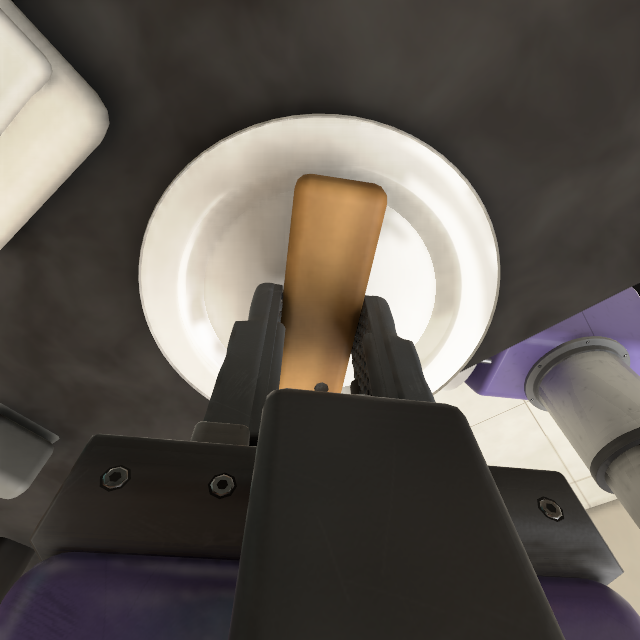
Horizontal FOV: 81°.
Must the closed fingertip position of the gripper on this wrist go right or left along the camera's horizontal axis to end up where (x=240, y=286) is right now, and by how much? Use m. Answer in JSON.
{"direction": "left", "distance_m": 0.038}

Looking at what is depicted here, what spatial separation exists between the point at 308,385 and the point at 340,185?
86 mm

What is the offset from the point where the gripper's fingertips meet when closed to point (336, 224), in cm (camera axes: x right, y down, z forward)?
(0.6, -3.1, -3.2)

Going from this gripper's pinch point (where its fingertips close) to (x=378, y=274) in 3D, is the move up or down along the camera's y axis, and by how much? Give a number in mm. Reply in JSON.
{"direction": "up", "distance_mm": 21}

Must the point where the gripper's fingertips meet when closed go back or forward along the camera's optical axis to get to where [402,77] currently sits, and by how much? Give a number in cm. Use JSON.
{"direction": "back", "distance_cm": 1.9}

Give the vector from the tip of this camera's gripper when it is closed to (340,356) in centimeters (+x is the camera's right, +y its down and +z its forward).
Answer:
(0.9, 1.6, -0.2)

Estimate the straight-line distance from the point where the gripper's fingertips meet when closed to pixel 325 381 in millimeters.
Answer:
29

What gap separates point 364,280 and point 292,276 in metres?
0.03

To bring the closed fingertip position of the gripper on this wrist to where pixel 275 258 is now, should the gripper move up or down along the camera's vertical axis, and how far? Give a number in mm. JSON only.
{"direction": "up", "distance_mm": 28}

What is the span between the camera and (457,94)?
142mm

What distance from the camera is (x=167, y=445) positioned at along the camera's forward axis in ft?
0.23

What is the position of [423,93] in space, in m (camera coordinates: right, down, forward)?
(0.040, -0.087, 0.142)

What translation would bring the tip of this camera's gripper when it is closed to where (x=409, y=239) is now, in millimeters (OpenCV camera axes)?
(41, -36, 11)

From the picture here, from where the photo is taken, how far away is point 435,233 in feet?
0.53

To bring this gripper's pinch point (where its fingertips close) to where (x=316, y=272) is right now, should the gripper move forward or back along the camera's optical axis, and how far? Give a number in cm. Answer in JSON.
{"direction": "back", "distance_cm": 2.3}

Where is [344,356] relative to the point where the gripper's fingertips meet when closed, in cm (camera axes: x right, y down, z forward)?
(1.1, 1.7, -0.1)

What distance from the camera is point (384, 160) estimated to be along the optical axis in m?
0.14

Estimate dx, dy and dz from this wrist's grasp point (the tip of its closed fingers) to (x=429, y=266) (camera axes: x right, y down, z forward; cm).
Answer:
(5.3, -2.4, 1.8)

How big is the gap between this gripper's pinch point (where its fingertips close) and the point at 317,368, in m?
0.02

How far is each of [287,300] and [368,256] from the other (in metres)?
0.04
